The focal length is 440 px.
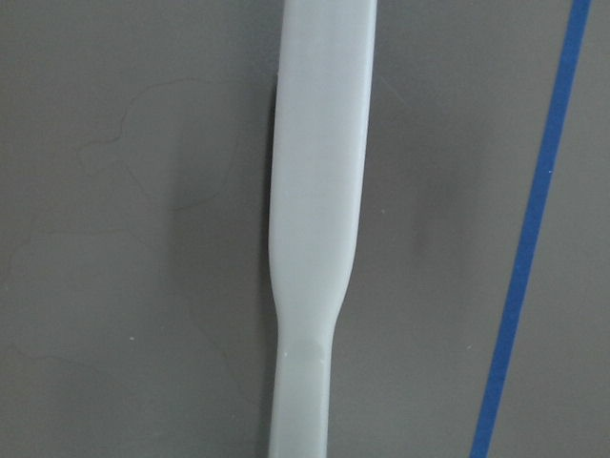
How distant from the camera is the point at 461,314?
248 millimetres

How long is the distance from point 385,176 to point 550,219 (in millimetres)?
96

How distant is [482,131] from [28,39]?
24.3 centimetres

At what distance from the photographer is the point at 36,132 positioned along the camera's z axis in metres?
0.229

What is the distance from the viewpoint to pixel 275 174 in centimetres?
19.0

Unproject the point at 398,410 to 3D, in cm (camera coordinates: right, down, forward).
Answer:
(5.3, 10.5, 25.2)

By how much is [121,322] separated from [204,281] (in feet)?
0.166

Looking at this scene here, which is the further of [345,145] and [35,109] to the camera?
[35,109]

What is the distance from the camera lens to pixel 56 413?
24.3cm

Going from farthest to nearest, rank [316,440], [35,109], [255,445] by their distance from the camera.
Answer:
[255,445], [35,109], [316,440]

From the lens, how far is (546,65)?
9.34 inches

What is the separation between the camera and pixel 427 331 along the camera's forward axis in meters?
0.248

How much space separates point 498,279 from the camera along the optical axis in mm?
247

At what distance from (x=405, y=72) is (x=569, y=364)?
19.1cm

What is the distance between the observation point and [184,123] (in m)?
0.232

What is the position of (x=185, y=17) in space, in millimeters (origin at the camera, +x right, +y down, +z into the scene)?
(-62, -108, 227)

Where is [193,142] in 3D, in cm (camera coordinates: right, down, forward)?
(-6.0, -4.5, 23.3)

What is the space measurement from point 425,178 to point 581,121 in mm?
92

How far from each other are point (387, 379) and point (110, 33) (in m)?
0.238

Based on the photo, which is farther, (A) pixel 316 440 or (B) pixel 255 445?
(B) pixel 255 445

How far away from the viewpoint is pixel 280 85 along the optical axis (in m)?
0.188

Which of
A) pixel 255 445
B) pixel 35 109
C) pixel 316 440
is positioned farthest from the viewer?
pixel 255 445
